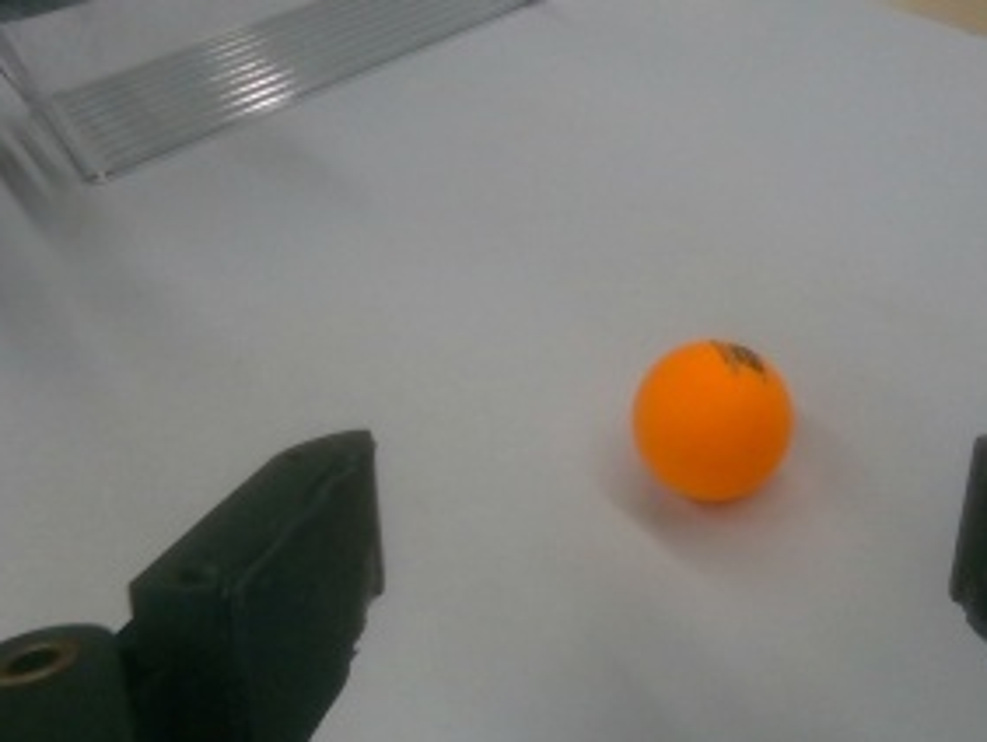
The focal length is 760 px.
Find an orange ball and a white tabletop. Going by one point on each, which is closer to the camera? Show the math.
Orange ball: at (712, 421), depth ≈ 17.6 cm
White tabletop: at (939, 225), depth ≈ 27.2 cm
Comparison: 17.6 < 27.2
Answer: orange ball
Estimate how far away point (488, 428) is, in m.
0.222
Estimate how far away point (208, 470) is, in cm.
21.7
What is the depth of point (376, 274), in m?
0.269
